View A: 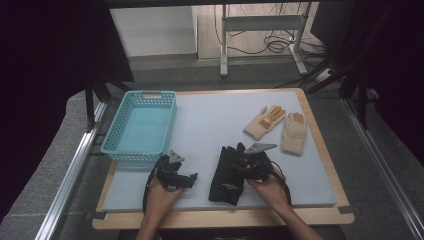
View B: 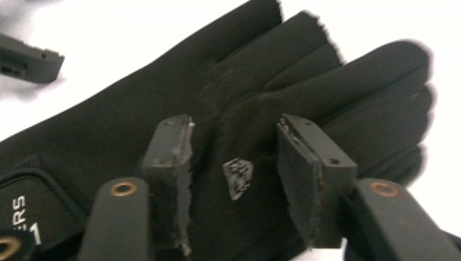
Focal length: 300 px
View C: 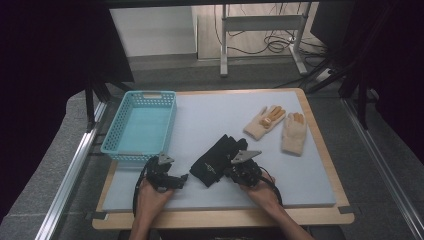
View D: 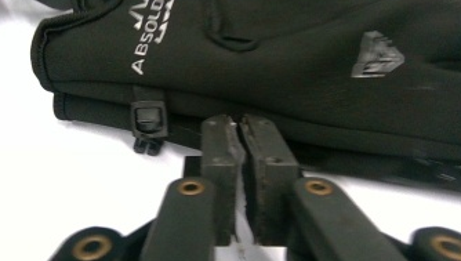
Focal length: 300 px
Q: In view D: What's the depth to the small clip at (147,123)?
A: 4.4 in.
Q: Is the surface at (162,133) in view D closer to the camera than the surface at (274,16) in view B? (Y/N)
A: Y.
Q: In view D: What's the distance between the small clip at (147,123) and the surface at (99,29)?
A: 1.6 in.
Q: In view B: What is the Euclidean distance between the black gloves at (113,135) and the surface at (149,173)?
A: 3.0 in.
